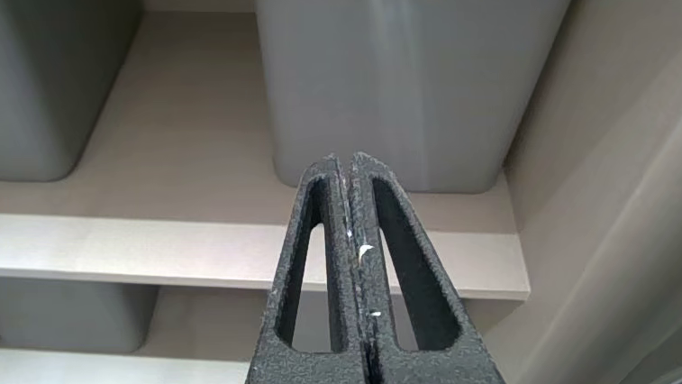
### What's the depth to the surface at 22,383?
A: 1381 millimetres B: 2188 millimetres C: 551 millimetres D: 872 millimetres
D

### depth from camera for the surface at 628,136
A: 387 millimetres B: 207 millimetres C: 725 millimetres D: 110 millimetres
A

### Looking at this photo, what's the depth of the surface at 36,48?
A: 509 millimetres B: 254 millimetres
A

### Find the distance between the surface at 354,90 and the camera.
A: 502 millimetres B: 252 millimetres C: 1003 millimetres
A

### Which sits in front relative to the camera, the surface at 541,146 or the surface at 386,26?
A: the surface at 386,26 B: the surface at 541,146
A

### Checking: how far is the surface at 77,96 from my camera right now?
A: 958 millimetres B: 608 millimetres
B

